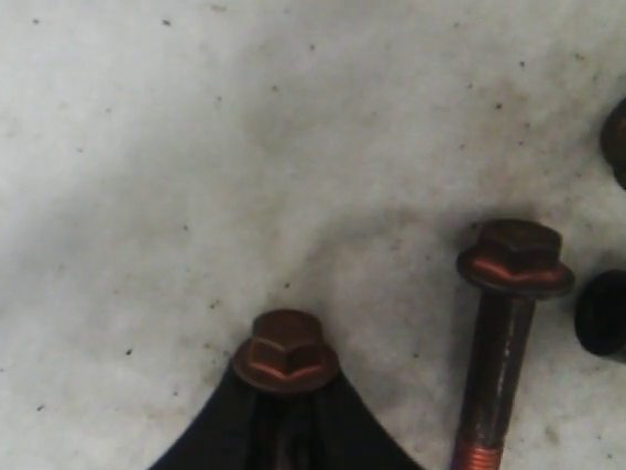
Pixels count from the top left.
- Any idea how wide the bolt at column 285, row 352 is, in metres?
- 0.017 m
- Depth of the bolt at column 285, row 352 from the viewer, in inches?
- 3.9 in
